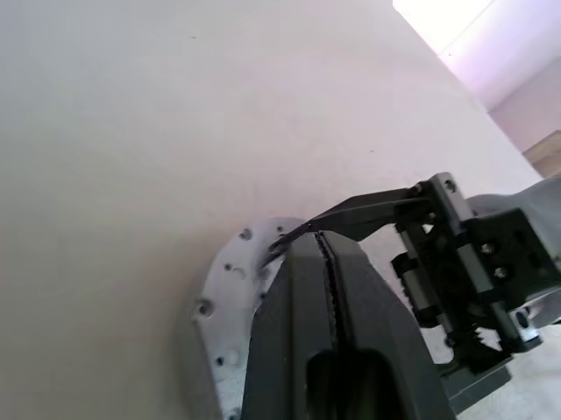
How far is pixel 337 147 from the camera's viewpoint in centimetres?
26.3

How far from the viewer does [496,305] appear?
5.54 inches

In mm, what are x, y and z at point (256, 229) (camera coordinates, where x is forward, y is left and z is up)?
(157, 11, -8)

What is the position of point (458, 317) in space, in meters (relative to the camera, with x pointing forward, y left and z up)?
(0.155, -0.081, -0.048)

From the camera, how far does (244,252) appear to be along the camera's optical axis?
14.8cm

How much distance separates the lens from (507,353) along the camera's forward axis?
14.4 centimetres

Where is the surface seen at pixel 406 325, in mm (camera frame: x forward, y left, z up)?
(64, -24, -21)

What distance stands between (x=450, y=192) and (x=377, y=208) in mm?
37

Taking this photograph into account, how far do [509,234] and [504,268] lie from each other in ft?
0.048

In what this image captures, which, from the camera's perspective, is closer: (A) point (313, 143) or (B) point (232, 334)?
(B) point (232, 334)

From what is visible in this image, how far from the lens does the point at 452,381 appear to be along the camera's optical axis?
0.469ft

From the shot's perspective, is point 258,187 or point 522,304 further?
point 258,187

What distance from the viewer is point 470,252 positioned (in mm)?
151

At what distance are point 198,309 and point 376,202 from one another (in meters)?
0.094

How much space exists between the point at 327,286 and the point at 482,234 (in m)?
0.112

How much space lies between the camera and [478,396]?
0.145 metres

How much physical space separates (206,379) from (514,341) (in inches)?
4.86

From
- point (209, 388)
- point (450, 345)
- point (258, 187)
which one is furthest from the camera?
point (258, 187)

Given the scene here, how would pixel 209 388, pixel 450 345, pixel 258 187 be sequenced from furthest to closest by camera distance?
1. pixel 258 187
2. pixel 450 345
3. pixel 209 388

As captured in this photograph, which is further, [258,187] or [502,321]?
[258,187]

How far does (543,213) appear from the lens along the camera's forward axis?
156 mm

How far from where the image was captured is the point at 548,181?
172 millimetres

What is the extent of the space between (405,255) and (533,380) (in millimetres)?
165
